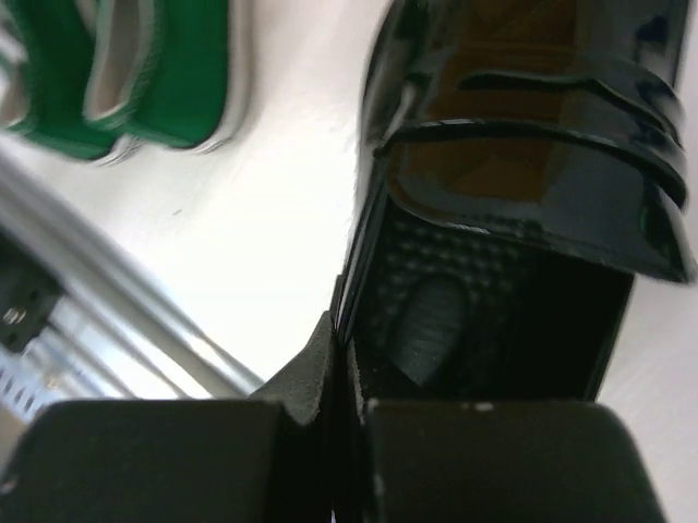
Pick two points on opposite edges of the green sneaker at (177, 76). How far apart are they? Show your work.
Real span ≈ 7.7 cm
Endpoints: (91, 76), (250, 76)
Span in pixels = 250 - 91 = 159 px
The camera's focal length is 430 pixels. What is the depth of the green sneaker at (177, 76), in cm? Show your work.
Distance from the camera = focal length × real span / span in pixels = 430 × 7.7 / 159 = 20.8 cm
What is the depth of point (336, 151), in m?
0.239
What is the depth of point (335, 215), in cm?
24.5
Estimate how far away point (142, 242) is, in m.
0.279
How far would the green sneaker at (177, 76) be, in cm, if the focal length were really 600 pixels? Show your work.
Distance from the camera = focal length × real span / span in pixels = 600 × 7.7 / 159 = 29.1 cm
